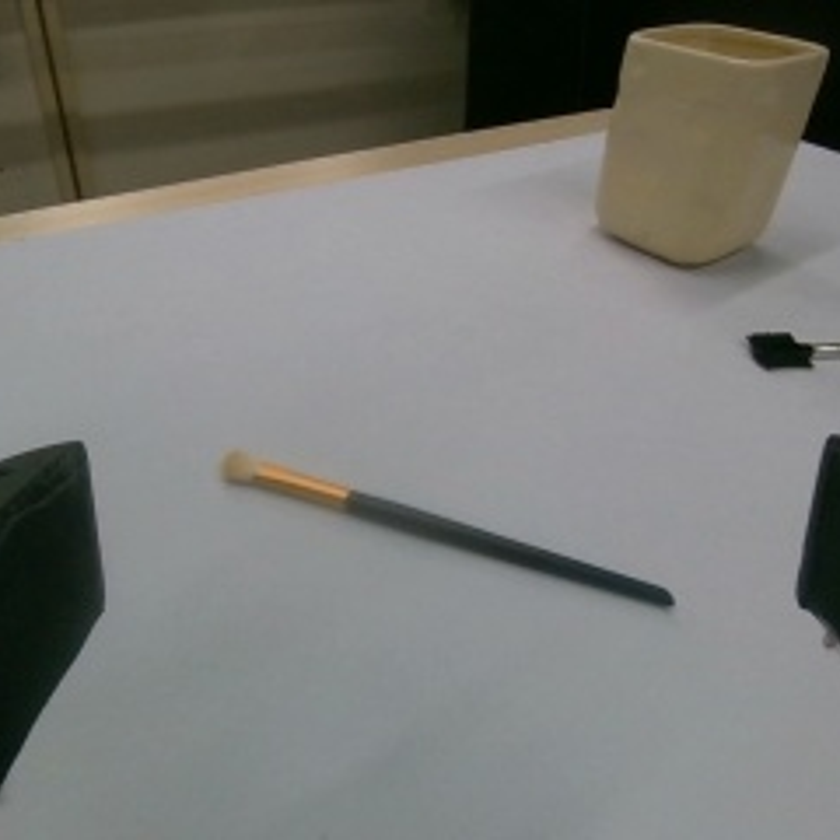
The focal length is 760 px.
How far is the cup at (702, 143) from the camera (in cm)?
40.3
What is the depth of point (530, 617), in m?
0.232
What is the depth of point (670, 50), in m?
0.379
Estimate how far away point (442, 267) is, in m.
0.419
